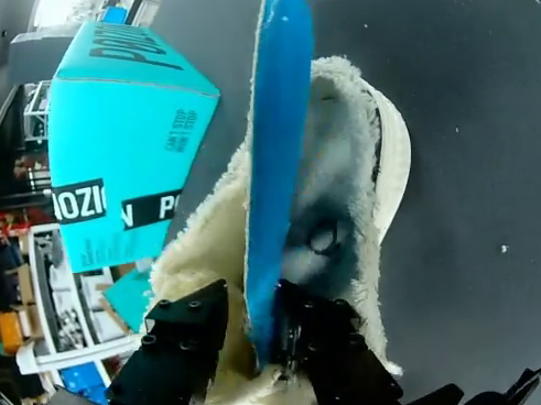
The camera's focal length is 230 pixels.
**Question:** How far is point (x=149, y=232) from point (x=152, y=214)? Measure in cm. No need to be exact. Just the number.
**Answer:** 4

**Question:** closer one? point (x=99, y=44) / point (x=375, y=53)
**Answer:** point (x=375, y=53)

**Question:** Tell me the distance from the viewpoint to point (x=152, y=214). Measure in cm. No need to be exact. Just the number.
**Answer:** 27

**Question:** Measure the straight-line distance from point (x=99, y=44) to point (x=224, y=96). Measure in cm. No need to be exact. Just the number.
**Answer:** 16

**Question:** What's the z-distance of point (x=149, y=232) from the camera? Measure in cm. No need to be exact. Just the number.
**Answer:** 29

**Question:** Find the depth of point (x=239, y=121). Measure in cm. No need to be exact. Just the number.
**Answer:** 19

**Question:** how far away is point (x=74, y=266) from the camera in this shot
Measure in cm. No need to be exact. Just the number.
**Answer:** 23

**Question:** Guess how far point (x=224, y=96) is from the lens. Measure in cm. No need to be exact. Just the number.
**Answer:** 21

